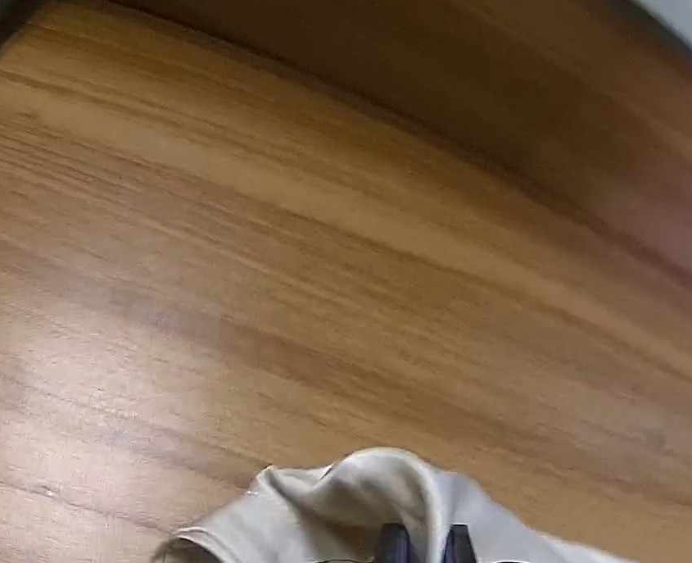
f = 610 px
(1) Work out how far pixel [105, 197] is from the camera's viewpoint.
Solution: 252 mm
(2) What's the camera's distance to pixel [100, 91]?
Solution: 287 mm
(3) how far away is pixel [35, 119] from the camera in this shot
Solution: 262 mm
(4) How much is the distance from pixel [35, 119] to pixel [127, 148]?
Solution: 52 mm
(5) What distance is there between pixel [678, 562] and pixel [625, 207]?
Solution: 225 mm
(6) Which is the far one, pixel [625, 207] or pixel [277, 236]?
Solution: pixel [625, 207]
